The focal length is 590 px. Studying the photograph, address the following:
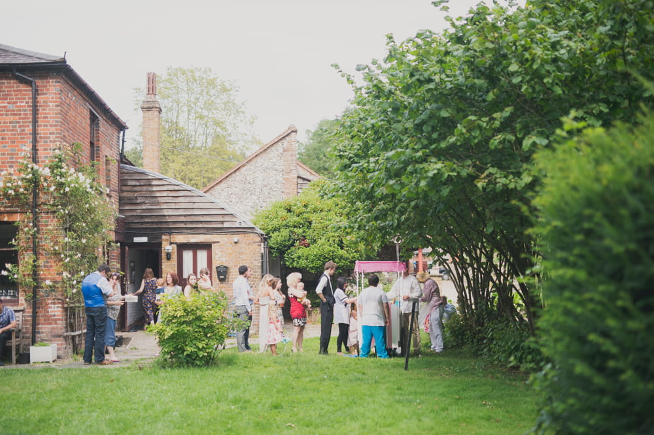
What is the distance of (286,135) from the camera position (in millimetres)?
29234

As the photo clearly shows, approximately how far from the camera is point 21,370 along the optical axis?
1052 centimetres

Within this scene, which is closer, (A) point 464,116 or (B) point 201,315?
(A) point 464,116

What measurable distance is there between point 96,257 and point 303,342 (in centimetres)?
576

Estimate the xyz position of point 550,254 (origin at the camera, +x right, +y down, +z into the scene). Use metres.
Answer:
(1.47, 0.24, 3.90)

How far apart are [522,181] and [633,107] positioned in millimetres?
1576

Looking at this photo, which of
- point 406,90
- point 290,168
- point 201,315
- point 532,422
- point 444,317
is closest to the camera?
point 532,422

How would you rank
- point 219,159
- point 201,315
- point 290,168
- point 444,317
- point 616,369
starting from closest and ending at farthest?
point 616,369, point 201,315, point 444,317, point 290,168, point 219,159

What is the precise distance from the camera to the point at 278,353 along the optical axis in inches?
496

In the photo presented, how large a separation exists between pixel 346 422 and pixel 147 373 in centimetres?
447

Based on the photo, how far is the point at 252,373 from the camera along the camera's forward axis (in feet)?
31.7

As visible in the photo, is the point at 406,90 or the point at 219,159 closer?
the point at 406,90

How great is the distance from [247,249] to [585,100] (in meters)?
13.9

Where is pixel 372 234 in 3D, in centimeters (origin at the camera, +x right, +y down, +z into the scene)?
(93, 34, 1206)

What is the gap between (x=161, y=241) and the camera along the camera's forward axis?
63.8 feet

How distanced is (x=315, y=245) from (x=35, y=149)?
1230cm

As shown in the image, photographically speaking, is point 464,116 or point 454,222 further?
point 454,222

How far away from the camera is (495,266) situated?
39.8 feet

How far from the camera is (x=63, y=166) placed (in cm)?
1248

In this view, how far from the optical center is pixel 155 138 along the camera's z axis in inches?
1045

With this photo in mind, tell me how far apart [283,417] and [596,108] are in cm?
508

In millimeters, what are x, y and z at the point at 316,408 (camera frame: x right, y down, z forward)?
(-136, 2405, 7445)

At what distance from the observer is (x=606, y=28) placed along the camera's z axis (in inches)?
245
